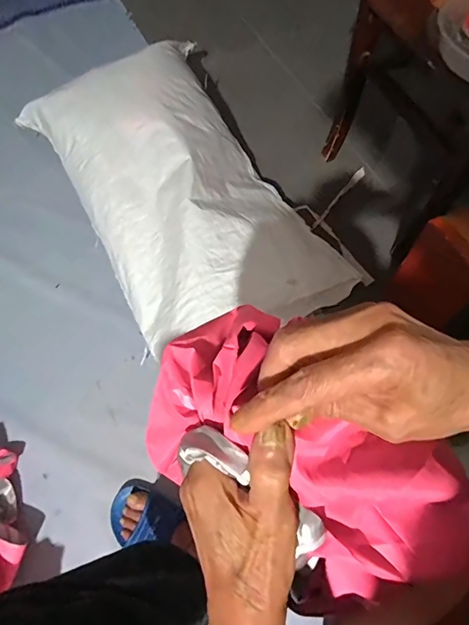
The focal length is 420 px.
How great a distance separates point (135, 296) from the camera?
2.880 feet

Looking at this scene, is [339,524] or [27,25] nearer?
[339,524]

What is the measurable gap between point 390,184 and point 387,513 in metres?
0.929

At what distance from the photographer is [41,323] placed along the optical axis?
94.3 centimetres

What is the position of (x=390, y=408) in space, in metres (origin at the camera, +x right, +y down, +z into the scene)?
(0.085, 0.052, 0.231)

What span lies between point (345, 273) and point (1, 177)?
906 millimetres

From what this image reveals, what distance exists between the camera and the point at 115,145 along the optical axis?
2.883ft

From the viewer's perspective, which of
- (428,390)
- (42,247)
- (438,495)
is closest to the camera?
(428,390)

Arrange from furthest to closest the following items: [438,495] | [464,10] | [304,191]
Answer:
[304,191] → [464,10] → [438,495]

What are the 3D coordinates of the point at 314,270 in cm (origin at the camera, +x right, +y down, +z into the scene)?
(16.3, -8.5, 86.2)

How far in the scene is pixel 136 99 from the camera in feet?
2.910

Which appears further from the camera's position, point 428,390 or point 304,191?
point 304,191

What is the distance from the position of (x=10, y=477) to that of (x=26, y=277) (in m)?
0.438

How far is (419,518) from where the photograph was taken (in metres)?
0.333

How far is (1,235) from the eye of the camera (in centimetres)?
103.4

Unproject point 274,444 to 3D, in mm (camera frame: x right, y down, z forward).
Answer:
(22, 73, 236)

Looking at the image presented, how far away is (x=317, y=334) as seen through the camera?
0.239 meters

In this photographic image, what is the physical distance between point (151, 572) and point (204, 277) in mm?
466

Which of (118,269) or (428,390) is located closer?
(428,390)

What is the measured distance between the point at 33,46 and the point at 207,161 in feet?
3.019

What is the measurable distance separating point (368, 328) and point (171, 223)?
0.658 metres

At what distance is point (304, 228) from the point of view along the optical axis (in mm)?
940

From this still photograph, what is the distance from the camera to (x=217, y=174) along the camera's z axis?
0.909 m
